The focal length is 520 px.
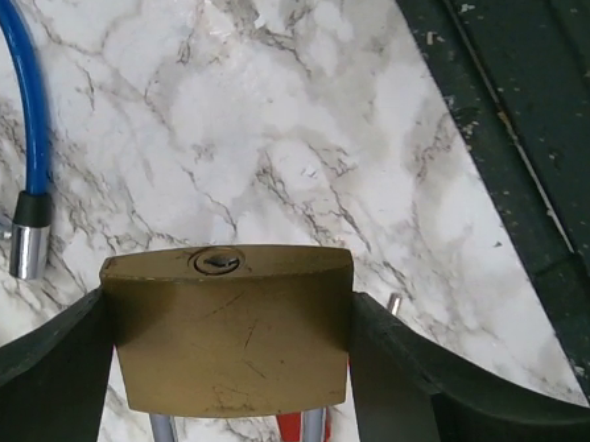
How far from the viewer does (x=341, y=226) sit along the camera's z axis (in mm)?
327

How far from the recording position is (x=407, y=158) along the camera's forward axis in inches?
12.36

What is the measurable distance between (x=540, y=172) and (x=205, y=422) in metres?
0.276

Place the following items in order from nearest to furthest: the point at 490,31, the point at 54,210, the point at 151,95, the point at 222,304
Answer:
the point at 222,304, the point at 490,31, the point at 151,95, the point at 54,210

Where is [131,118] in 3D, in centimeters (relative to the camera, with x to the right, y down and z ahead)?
(-10.8, -6.8, 33.6)

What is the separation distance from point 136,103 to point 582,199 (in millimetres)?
276

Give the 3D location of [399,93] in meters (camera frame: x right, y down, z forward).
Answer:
(0.060, -0.074, 0.308)

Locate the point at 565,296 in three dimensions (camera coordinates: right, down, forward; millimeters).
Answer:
(161, 45, 317)

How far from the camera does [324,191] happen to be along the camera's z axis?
0.325 meters

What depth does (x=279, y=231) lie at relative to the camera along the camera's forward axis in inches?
13.12

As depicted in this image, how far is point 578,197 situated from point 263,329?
245 millimetres

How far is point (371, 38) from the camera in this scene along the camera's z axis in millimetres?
306

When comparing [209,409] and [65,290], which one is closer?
[209,409]

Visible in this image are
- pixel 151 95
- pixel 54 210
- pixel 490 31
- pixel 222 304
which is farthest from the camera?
pixel 54 210

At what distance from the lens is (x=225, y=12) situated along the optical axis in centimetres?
31.5

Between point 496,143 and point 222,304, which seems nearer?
point 222,304

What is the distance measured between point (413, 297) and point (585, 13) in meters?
0.181

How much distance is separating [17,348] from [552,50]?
0.301 metres

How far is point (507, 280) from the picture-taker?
12.48 inches

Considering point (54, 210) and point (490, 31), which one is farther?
point (54, 210)

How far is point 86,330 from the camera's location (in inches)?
4.44

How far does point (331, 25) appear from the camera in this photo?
308mm

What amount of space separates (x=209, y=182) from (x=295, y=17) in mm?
113
